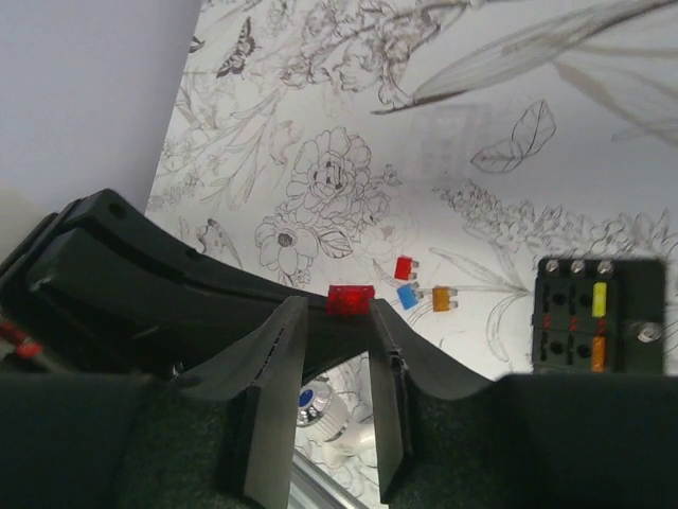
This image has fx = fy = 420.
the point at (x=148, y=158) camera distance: 664 mm
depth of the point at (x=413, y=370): 82 mm
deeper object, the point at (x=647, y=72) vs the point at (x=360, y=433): the point at (x=360, y=433)
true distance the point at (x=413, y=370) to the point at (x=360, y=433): 274 mm
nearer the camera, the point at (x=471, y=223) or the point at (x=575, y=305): the point at (x=575, y=305)
